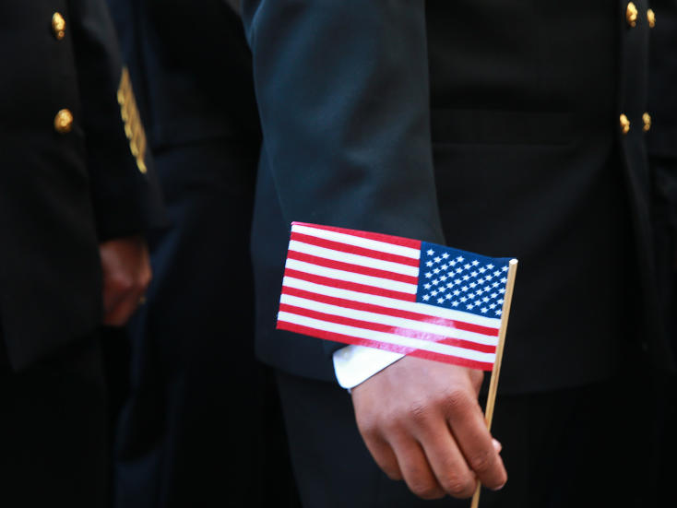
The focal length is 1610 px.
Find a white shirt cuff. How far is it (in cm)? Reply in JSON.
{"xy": [361, 363], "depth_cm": 126.5}
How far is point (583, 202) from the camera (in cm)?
151.5
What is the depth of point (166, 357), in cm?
222.4
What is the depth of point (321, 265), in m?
1.28
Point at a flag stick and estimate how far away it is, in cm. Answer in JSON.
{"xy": [498, 364], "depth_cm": 129.4}
